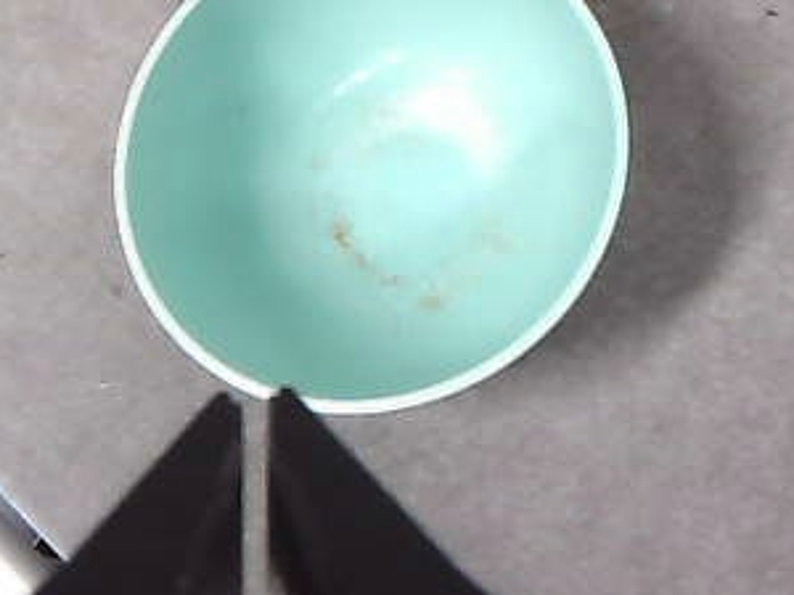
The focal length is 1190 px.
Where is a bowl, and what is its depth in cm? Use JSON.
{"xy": [371, 146], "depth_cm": 32.8}
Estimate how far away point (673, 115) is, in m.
0.305
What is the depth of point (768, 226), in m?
0.289
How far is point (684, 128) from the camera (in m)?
0.303
